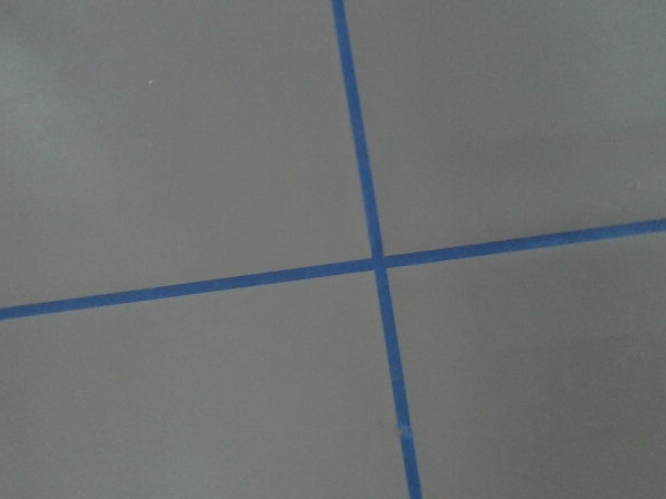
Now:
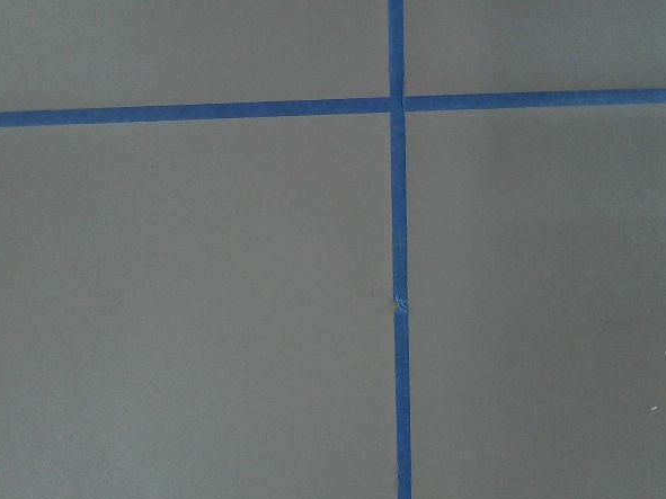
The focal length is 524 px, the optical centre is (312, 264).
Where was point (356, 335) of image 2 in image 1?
[370, 460]
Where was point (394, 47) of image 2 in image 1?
[374, 218]
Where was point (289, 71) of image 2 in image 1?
[290, 246]
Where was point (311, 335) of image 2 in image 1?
[331, 463]
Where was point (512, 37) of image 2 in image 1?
[469, 200]
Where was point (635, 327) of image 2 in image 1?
[617, 433]
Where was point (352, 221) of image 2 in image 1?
[355, 362]
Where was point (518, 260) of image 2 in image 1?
[503, 383]
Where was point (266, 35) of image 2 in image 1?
[270, 220]
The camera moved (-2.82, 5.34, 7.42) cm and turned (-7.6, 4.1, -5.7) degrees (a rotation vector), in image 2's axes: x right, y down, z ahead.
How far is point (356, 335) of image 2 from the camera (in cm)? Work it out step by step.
Same point in image 1: (370, 460)
Lens distortion: small
Without the rotation = (370, 460) rotated by (7.6, -4.1, 5.7) degrees = (315, 386)
Parallax in y = 386 − 335 = 51 px
Pixels from centre = 386 − 264 = 122 px
Depth = (focal length × move down − pixels from centre × move ahead) ÷ parallax = (524 × 5.34 − 122 × 7.42) ÷ 51 = (2798.16 − 905.24) ÷ 51 = 1892.92 ÷ 51 = 37.1 cm
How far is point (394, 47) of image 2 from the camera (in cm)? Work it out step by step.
Same point in image 1: (374, 218)
Lens distortion: small
Without the rotation = (374, 218) rotated by (7.6, -4.1, 5.7) degrees = (345, 152)
Parallax in y = 152 − 47 = 105 px
Pixels from centre = 152 − 264 = -112 px
Depth = (focal length × move down − pixels from centre × move ahead) ÷ parallax = (524 × 5.34 − (-112) × 7.42) ÷ 105 = (2798.16 − (-831.04)) ÷ 105 = 3629.2 ÷ 105 = 34.6 cm
